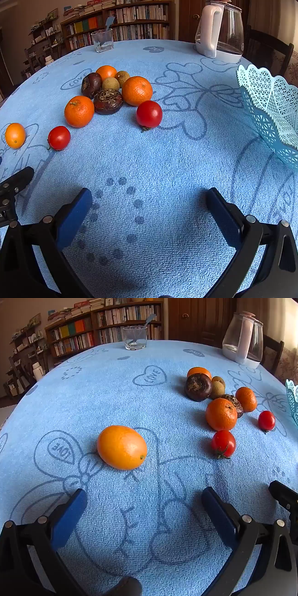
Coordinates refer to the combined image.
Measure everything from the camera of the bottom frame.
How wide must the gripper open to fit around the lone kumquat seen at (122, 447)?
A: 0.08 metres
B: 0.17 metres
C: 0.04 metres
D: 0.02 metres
C
